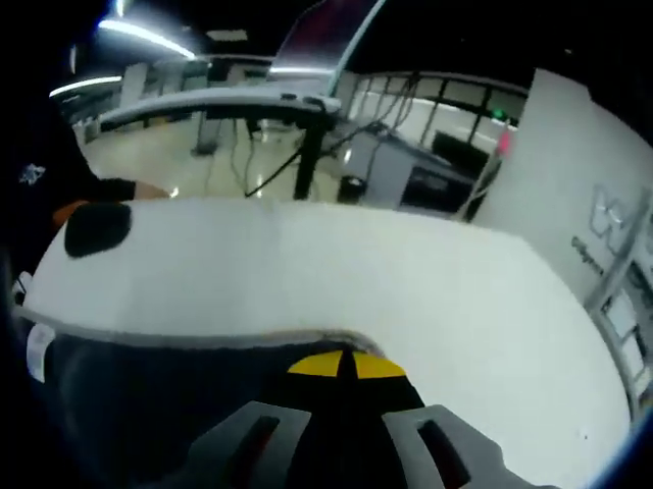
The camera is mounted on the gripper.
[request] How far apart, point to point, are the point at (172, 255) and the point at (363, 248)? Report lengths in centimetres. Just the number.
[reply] 18.6
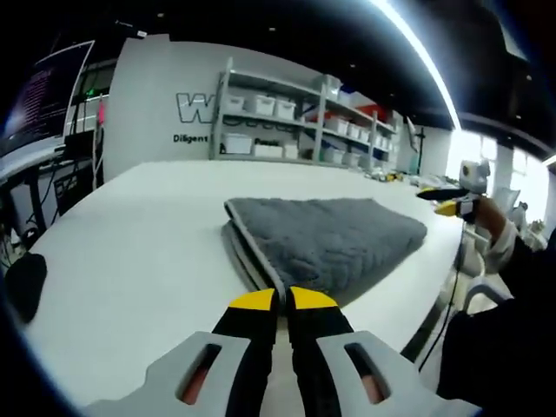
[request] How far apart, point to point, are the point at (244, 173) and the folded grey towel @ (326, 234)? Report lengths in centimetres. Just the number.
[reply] 58.6
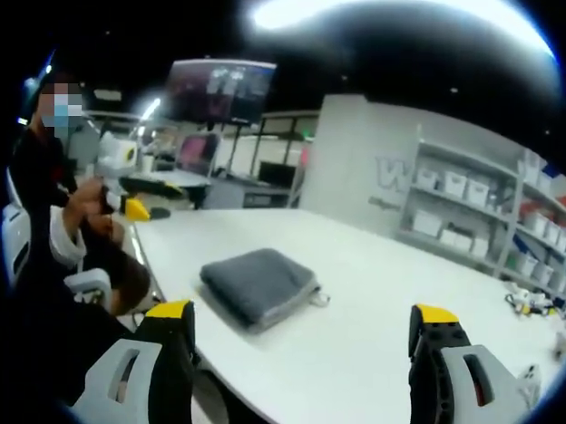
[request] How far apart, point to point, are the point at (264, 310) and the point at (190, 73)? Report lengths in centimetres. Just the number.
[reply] 110.5
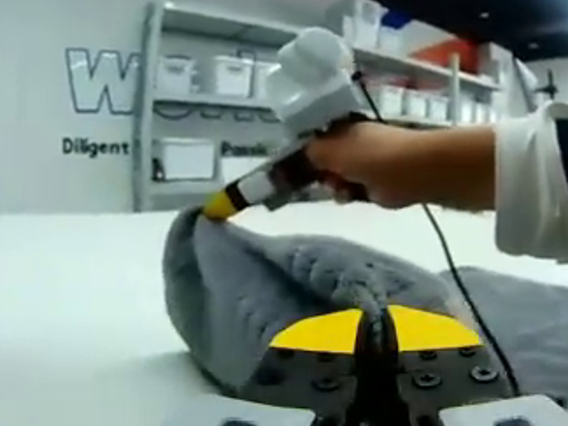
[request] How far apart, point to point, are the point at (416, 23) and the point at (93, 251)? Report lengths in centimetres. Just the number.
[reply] 445.3
